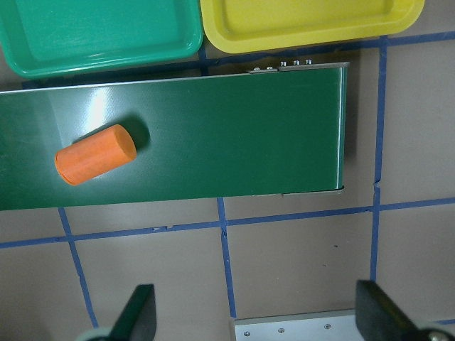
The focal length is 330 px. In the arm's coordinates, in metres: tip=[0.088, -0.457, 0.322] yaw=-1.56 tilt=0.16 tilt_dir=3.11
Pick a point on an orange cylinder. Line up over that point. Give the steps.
Orange cylinder: at (109, 148)
Spot straight below the gripper: (240, 161)
Error right in the picture ≈ -0.149 m
Error up in the picture ≈ 0.025 m
Picture right, in the arm's axes = (cos(yaw), sin(yaw)) = (cos(-1.56), sin(-1.56)) = (0.011, -1.000)
Picture up, in the arm's axes = (-sin(yaw), cos(yaw)) = (1.000, 0.011)
Move = error right * picture right + error up * picture up = -0.149 * (0.011, -1.000) + 0.025 * (1.000, 0.011) = (0.023, 0.149) m
Goal = tip + move = (0.088, -0.457) + (0.023, 0.149) = (0.111, -0.308) m
Length of the move = sqrt(0.023^2 + 0.149^2) = 0.151 m
Already lined up (within 0.02 m)? 0.151 >= 0.02, so no
